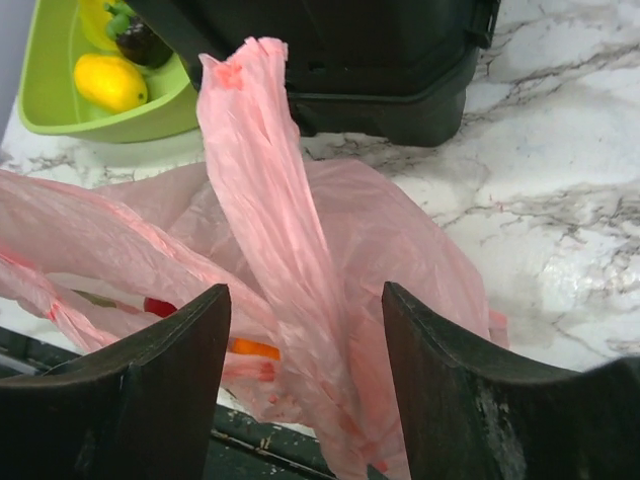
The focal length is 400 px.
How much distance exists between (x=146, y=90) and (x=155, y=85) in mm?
25

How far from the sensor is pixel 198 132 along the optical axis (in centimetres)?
43.3

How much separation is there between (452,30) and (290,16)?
83mm

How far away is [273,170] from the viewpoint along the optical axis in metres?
0.145

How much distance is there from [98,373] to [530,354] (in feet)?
0.898

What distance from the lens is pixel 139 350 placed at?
0.085 metres

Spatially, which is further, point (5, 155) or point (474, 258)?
point (5, 155)

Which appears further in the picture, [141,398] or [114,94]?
[114,94]

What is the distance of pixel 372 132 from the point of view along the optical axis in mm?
336

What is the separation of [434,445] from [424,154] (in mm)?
275

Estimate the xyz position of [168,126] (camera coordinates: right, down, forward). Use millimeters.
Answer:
(-155, -117, 407)

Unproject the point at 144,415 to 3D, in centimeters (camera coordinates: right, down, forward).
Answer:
(-3.4, 3.4, 7.7)

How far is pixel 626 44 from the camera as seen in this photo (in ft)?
0.926

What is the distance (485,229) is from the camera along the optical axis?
29.5 cm

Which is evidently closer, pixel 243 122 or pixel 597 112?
pixel 243 122

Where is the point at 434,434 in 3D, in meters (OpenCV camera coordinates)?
(0.024, 0.041, 0.083)

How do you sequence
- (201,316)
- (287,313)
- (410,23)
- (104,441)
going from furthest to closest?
(410,23), (287,313), (201,316), (104,441)

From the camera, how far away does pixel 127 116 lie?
1.200ft

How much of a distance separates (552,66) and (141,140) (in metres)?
0.408

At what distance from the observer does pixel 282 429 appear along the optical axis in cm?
33.2

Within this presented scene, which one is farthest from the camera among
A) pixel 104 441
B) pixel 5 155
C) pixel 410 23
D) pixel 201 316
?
pixel 5 155

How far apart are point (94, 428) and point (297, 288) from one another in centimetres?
8.7

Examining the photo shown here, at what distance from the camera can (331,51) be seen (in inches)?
8.44
